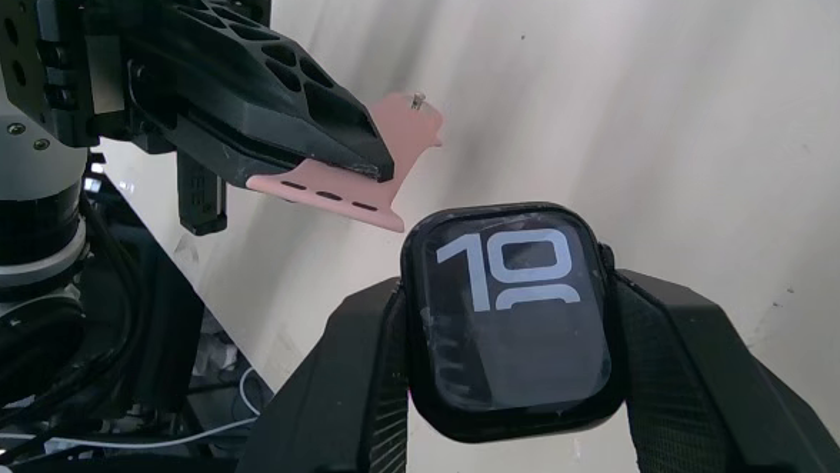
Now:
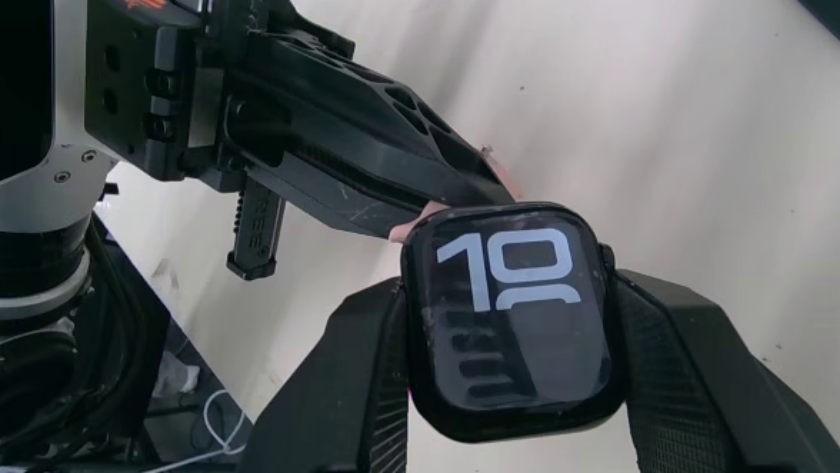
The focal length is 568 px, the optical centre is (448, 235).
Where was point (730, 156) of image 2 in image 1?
[681, 106]
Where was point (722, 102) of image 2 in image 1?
[674, 50]
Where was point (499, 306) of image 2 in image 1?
moved
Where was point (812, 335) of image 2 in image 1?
[755, 285]
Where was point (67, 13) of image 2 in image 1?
out of view
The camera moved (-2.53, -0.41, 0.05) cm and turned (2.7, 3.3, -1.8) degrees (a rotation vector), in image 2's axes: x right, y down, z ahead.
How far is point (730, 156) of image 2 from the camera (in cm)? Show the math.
Match in image 1: (681, 106)
Lens distortion: small
With the camera's turn undone = (681, 106) rotated by (-2.7, -3.3, 1.8) degrees = (645, 143)
Parallax in x = 645 - 730 = -85 px
Pixels from centre = 645 - 448 = 197 px
Depth = (focal length · move right - pixels from centre · move ahead) / parallax = (568 · (-2.53) - 197 · 0.05) / (-85) = (-1437.04 - 9.85) / (-85) = -1446.89 / (-85) = 17.0 cm
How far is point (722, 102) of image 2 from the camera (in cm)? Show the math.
Match in image 1: (674, 50)
Lens distortion: small
With the camera's turn undone = (674, 50) rotated by (-2.7, -3.3, 1.8) degrees = (639, 89)
Parallax in x = 639 - 722 = -83 px
Pixels from centre = 639 - 448 = 191 px
Depth = (focal length · move right - pixels from centre · move ahead) / parallax = (568 · (-2.53) - 191 · 0.05) / (-83) = (-1437.04 - 9.55) / (-83) = -1446.59 / (-83) = 17.4 cm
